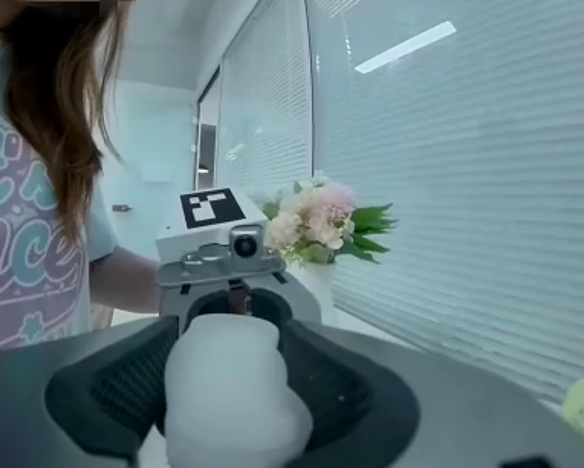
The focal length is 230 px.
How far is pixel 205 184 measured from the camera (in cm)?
236.1

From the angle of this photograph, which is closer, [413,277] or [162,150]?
[413,277]

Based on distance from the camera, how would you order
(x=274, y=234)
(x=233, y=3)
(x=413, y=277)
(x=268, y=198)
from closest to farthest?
(x=274, y=234) → (x=268, y=198) → (x=413, y=277) → (x=233, y=3)

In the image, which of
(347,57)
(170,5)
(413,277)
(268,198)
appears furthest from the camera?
(170,5)

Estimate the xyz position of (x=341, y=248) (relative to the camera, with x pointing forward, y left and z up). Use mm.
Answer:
(328, -68, -20)

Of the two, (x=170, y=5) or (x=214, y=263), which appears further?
(x=170, y=5)

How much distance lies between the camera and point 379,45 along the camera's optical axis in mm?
527

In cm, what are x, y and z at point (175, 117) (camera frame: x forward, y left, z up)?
(222.6, 130.8, 136.8)

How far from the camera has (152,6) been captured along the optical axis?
157.8 centimetres

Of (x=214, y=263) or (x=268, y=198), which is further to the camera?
(x=268, y=198)

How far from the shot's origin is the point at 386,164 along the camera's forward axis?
1.892 ft

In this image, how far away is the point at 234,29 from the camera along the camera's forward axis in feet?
4.280

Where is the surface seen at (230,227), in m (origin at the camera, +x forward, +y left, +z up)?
(0.180, 0.049, 0.005)

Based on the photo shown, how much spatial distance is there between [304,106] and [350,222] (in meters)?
0.674

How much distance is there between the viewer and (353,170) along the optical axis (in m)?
0.660

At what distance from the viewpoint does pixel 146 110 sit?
201.5 centimetres

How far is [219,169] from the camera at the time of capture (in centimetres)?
160.5

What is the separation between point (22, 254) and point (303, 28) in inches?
44.17

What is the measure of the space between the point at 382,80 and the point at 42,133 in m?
0.711

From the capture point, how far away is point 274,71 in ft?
3.149

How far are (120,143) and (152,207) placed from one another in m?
0.805

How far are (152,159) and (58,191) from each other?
8.139ft

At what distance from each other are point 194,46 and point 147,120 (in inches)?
50.72
